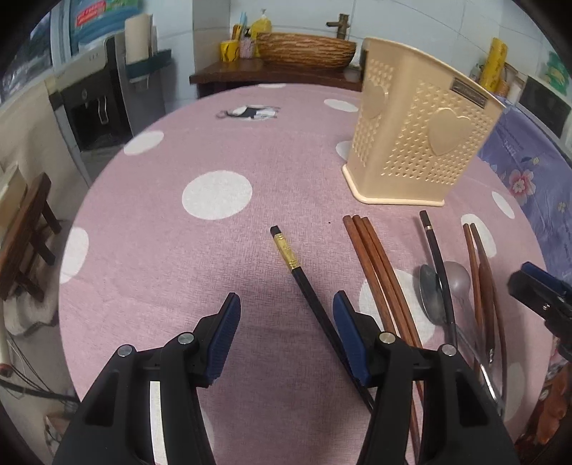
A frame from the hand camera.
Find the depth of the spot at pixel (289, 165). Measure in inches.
Somewhere near 9.3 in.
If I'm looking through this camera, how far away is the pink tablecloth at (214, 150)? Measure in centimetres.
The depth is 24.9 cm.
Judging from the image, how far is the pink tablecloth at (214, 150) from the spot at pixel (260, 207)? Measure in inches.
About 4.7 in apart.
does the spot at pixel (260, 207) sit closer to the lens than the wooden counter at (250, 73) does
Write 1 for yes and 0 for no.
1
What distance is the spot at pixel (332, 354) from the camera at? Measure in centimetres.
Roughly 12.8 cm.
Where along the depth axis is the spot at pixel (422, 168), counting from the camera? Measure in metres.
Approximately 0.176 m.
